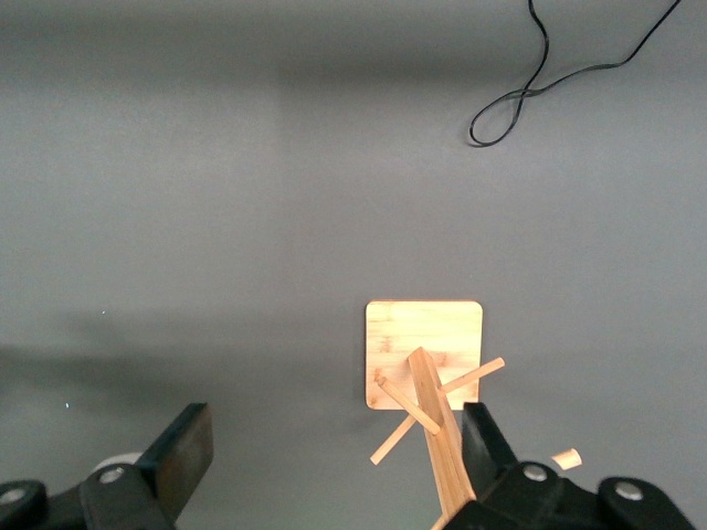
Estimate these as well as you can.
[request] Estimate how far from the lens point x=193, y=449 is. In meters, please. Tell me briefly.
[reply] From where the picture was taken, point x=193, y=449 is about 0.136 meters away.
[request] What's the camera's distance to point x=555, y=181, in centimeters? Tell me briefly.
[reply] Point x=555, y=181 appears at a camera distance of 57.0 centimeters.
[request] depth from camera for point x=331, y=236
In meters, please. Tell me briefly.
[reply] The range from the camera to point x=331, y=236 is 0.589 meters.
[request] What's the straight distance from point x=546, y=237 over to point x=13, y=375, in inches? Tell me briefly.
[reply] Taking depth into account, point x=546, y=237 and point x=13, y=375 are 31.5 inches apart.
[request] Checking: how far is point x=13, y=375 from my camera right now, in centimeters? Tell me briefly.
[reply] Looking through the camera, point x=13, y=375 is about 63.3 centimeters away.
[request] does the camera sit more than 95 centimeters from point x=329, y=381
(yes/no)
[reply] no
